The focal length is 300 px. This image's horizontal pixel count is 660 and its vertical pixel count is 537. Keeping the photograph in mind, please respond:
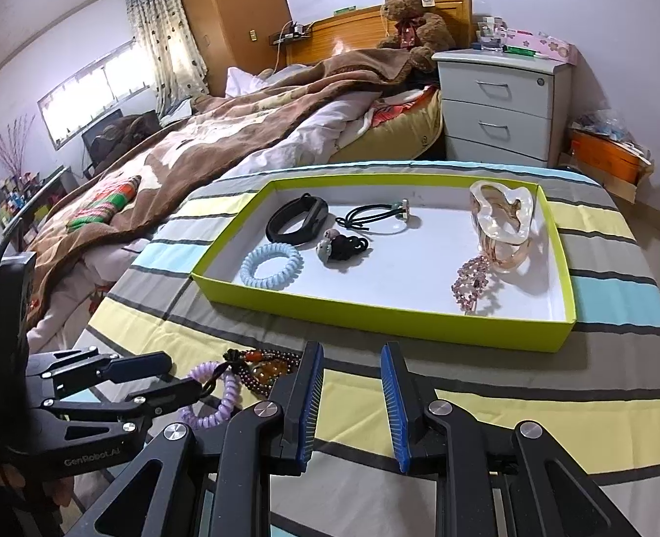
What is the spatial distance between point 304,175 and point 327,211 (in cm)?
12.0

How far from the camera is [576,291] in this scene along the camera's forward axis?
163 millimetres

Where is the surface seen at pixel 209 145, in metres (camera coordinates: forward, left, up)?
(0.793, 0.363, 0.366)

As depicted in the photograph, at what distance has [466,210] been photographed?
0.828ft

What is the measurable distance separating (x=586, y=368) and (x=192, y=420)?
0.833 ft

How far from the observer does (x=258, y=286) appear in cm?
23.9

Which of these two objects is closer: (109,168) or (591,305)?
(591,305)

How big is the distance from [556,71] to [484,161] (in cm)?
41.9

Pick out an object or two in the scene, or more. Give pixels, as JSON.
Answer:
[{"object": "window", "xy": [88, 99]}]

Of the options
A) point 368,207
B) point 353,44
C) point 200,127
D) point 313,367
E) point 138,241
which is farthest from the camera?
point 353,44

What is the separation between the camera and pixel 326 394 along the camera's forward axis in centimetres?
16.7

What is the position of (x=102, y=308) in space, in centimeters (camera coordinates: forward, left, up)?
(29.5, 28.5, -4.7)

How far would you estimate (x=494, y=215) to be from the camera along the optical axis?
0.649ft

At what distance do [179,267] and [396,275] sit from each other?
0.766 ft

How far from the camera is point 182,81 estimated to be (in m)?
2.059

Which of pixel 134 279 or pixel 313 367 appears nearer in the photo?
pixel 313 367

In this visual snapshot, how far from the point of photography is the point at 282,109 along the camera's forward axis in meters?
0.908

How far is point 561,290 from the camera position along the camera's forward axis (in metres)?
0.147
